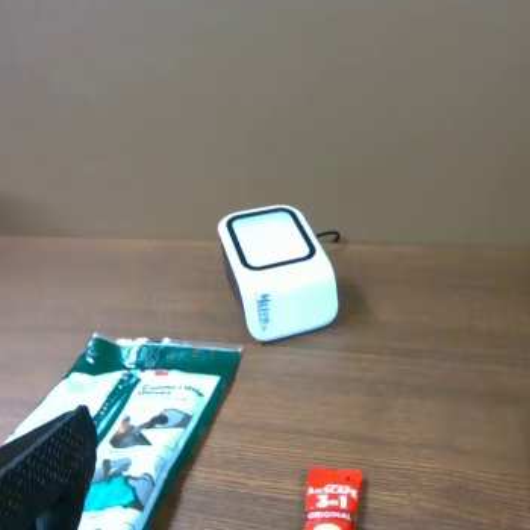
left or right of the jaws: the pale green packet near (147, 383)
Left.

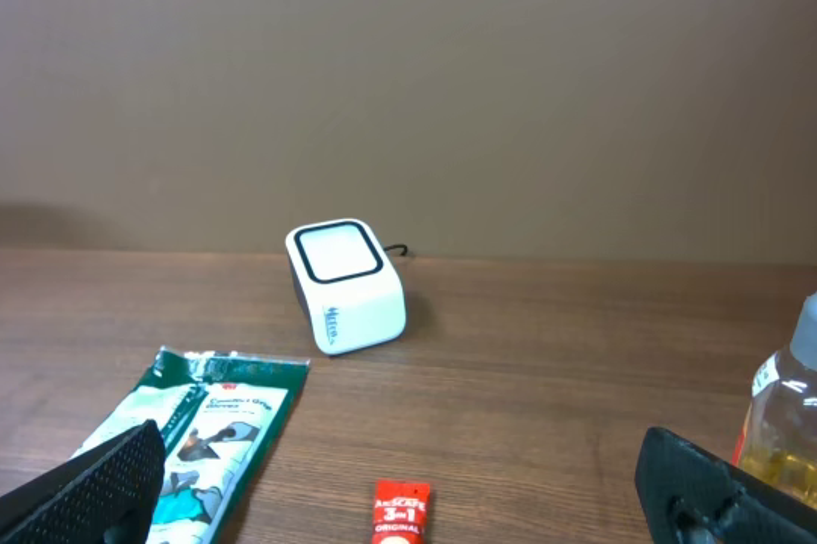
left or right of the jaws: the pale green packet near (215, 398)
Left.

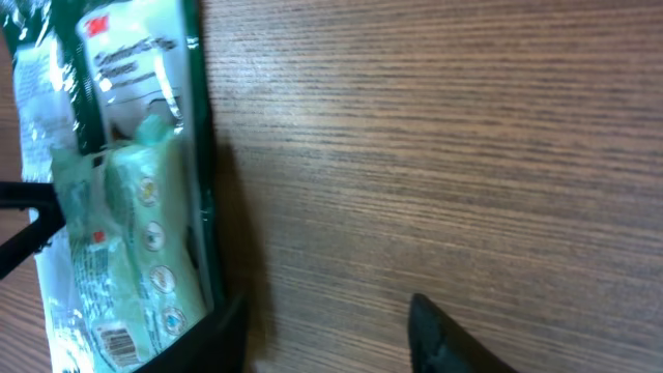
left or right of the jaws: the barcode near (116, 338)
Left.

